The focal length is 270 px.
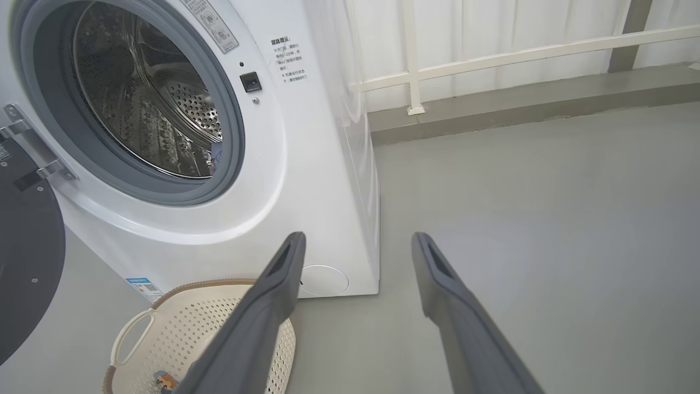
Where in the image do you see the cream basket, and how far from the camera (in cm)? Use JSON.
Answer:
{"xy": [180, 323], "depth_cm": 52.8}

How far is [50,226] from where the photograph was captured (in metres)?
0.405

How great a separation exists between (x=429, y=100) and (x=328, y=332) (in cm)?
104.5

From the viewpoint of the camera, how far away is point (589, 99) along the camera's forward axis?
92.6cm

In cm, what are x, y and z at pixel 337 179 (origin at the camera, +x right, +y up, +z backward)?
(-1.6, 2.3, -37.8)

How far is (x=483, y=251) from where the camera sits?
1.926 ft

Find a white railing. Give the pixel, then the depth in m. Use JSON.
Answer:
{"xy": [519, 58], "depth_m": 0.966}

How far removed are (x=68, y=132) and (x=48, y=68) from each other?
0.092 m

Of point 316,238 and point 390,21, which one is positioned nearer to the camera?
point 316,238

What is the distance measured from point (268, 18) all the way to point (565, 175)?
817 mm

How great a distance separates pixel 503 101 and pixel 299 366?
110.7cm

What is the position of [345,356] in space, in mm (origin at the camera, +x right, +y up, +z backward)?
(-5, -284, -475)

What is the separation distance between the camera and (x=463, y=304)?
0.072 m

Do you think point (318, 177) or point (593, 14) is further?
point (593, 14)

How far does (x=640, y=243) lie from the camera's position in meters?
0.509

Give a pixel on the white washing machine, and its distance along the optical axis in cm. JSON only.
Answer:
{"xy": [306, 164], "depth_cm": 37.0}

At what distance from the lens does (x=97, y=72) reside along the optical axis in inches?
17.23

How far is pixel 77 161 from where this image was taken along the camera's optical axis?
42.0 cm

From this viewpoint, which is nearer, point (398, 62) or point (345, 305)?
point (345, 305)

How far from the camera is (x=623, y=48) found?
995mm
